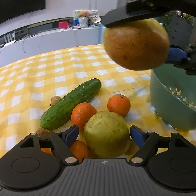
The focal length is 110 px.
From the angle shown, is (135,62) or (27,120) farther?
(27,120)

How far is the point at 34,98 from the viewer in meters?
0.23

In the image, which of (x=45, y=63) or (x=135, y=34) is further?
(x=45, y=63)

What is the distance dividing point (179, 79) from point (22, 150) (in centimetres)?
36.9

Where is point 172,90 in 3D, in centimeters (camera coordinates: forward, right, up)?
(28.3, 22.1, 2.4)

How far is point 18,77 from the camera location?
0.973ft

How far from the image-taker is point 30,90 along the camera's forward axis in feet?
0.82

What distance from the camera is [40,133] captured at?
158 millimetres

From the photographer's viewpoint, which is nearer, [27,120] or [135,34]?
[135,34]

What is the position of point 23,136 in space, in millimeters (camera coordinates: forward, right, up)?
(167, -139, -70)

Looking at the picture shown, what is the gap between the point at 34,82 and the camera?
0.939 ft

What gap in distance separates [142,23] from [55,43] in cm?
162.9

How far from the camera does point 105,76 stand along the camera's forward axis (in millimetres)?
313

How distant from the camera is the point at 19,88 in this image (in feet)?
0.85

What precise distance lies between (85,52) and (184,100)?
0.41 meters

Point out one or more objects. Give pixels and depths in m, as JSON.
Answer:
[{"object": "colander", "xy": [171, 105], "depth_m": 0.157}, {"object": "cucumber", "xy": [71, 103], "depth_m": 0.196}, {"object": "yellow checked tablecloth", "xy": [28, 90], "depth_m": 0.249}]

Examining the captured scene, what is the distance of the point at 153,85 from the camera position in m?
0.19

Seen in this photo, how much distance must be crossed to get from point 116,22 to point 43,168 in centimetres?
11.1
